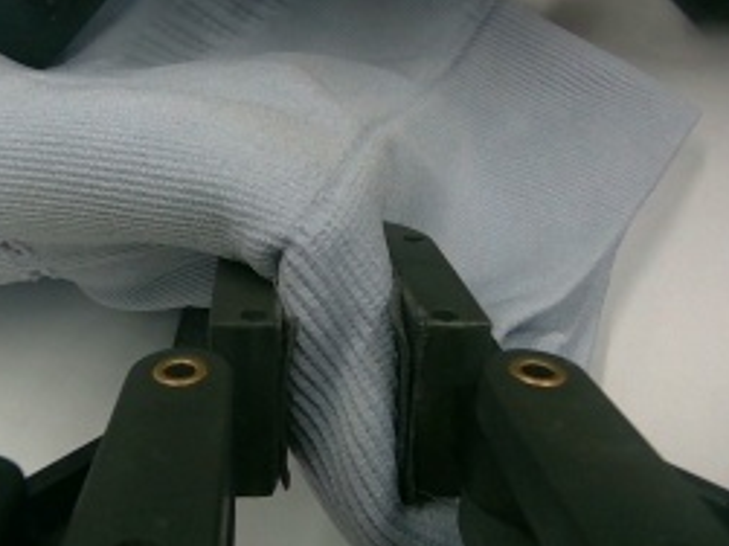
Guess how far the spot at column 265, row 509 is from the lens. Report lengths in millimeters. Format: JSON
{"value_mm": 120}

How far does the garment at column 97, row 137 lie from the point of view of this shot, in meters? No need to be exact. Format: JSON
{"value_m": 0.09}

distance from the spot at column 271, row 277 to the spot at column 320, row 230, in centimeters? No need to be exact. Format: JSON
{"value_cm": 1}

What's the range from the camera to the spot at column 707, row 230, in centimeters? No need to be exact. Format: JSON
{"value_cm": 17}

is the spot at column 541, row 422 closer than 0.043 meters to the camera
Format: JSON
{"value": false}

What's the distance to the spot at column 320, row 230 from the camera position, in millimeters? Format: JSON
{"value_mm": 90}

